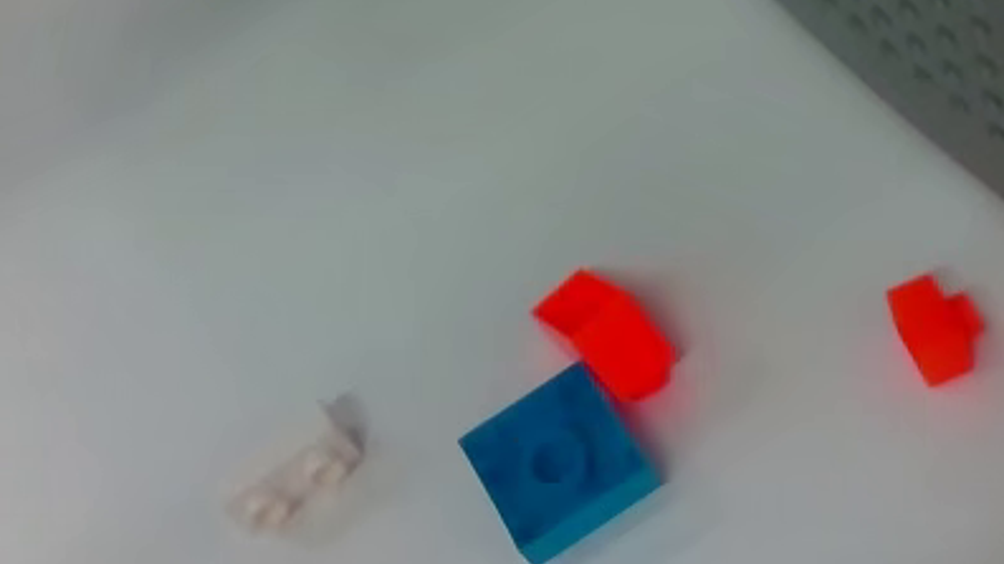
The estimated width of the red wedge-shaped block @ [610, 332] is 0.7 inches.
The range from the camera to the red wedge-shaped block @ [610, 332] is 12.9 inches.
